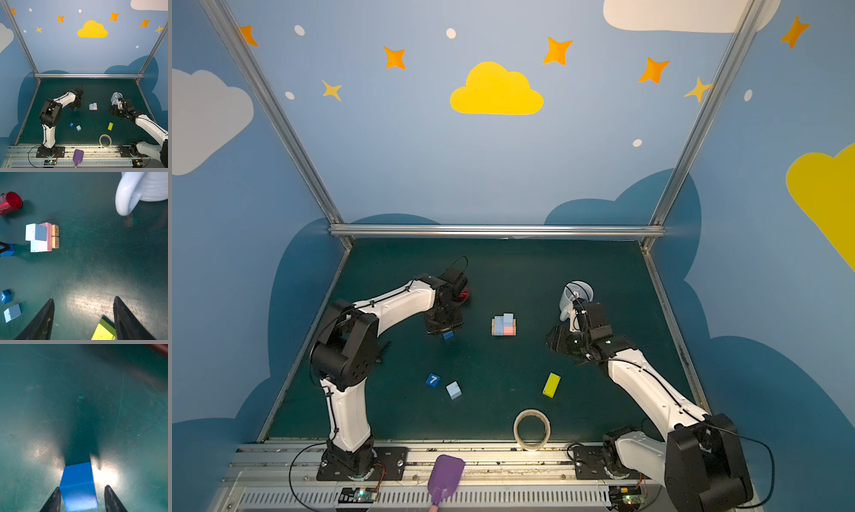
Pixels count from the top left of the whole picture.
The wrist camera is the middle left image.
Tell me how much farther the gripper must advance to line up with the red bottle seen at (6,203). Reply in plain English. To be level with the red bottle seen at (6,203), the gripper must still advance 24.2 centimeters.
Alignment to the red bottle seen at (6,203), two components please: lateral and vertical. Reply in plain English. The gripper is lined up with the red bottle seen at (6,203) once it moves 21.5 centimeters left and 7.4 centimeters up.
